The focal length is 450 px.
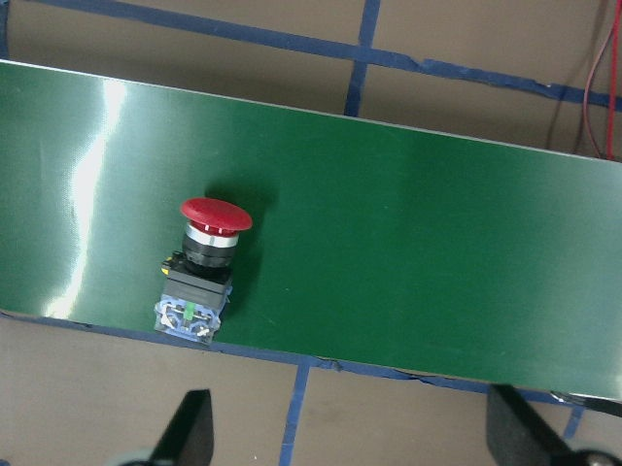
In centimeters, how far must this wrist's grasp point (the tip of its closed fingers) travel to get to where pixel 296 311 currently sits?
12.2

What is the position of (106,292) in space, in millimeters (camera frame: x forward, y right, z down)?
(277, -127, 37)

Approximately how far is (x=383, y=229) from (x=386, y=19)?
14.3 centimetres

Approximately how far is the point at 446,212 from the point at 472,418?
0.720 ft

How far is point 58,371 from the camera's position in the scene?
0.37 meters

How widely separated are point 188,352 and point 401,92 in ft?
0.86

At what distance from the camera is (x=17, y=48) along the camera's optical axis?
0.30 meters

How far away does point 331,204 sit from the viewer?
10.38 inches

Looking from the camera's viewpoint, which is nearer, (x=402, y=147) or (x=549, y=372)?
(x=402, y=147)

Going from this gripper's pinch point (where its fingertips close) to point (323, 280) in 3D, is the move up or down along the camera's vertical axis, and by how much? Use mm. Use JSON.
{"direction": "up", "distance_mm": 29}

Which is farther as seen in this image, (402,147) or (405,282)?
(405,282)

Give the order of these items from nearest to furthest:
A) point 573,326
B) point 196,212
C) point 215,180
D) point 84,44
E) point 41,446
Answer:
point 196,212 < point 215,180 < point 573,326 < point 84,44 < point 41,446

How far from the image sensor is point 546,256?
10.66 inches

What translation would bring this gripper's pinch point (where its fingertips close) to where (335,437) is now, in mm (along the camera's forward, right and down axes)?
(232, 8, 120)

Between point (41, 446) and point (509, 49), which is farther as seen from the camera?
point (41, 446)

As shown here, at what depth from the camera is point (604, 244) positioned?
0.881 ft

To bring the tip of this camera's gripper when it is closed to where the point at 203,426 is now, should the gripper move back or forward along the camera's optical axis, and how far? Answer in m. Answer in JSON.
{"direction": "back", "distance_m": 0.025}

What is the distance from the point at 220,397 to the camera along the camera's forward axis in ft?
1.25

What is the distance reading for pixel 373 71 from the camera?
0.31m

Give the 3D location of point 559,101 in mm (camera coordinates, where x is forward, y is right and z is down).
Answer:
(313, 171, -92)

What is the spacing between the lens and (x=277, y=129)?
252 mm

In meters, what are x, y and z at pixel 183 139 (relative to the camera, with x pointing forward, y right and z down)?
(0.254, -0.073, -0.053)

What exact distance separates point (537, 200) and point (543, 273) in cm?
4.6

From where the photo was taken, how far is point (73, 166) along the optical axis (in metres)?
0.26

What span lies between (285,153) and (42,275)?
0.544 feet

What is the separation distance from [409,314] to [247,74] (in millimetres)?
193

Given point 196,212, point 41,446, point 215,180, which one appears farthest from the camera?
point 41,446
